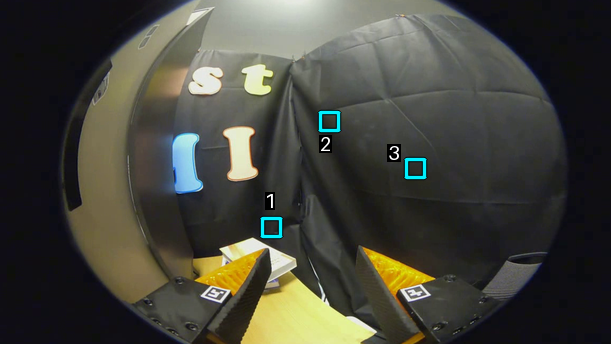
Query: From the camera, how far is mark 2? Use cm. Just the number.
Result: 68.5
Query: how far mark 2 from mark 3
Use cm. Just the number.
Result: 41.7
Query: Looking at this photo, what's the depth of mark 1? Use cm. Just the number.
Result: 85.9
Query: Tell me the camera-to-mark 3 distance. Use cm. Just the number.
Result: 44.3
